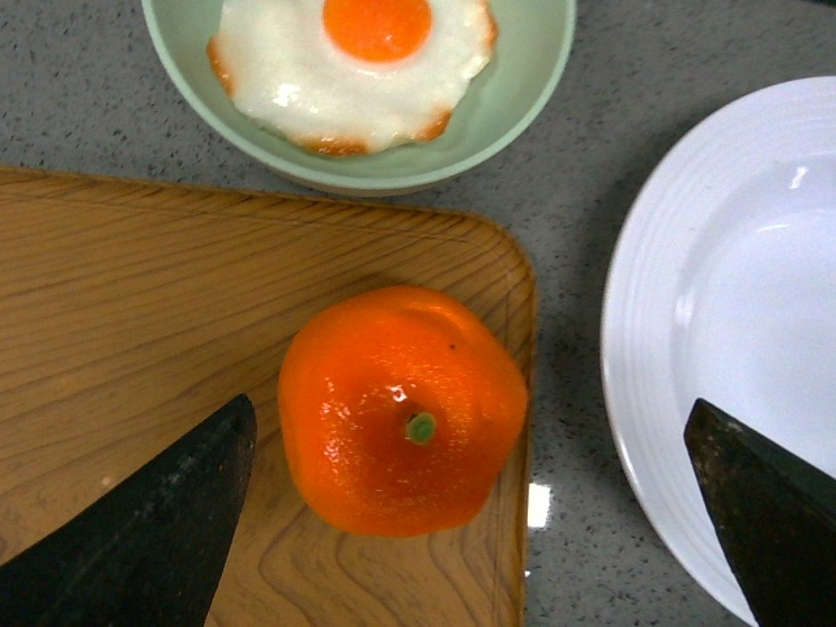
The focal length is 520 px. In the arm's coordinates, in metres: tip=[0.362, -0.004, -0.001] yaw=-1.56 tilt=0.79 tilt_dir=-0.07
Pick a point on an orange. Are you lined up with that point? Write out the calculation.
Orange: pixel (404, 406)
Going straight down, the gripper lands at: (445, 426)
Gap right in the image ≈ -0.011 m
Gap up in the image ≈ 0.005 m
Image right, in the arm's axes = (cos(yaw), sin(yaw)) = (cos(-1.56), sin(-1.56)) = (0.011, -1.000)
Image up, in the arm's axes = (-sin(yaw), cos(yaw)) = (1.000, 0.011)
Move = gap right × image right + gap up × image up = -0.011 × (0.011, -1.000) + 0.005 × (1.000, 0.011) = (0.005, 0.011) m
Goal = tip + move = (0.362, -0.004) + (0.005, 0.011) = (0.367, 0.007) m
Length of the move = √(0.005² + 0.011²) = 0.012 m
Lined up (within 0.02 m)? 0.012 < 0.02, so yes
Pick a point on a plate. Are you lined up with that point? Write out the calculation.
Plate: pixel (732, 288)
Going straight down, the gripper lands at: (445, 426)
Gap right in the image ≈ 0.134 m
Gap up in the image ≈ 0.066 m
Image right, in the arm's axes = (cos(yaw), sin(yaw)) = (cos(-1.56), sin(-1.56)) = (0.011, -1.000)
Image up, in the arm's axes = (-sin(yaw), cos(yaw)) = (1.000, 0.011)
Move = gap right × image right + gap up × image up = 0.134 × (0.011, -1.000) + 0.066 × (1.000, 0.011) = (0.067, -0.133) m
Goal = tip + move = (0.362, -0.004) + (0.067, -0.133) = (0.429, -0.137) m
Length of the move = √(0.067² + (-0.133)²) = 0.149 m
Lined up (within 0.02 m)? 0.149 ≥ 0.02, so no
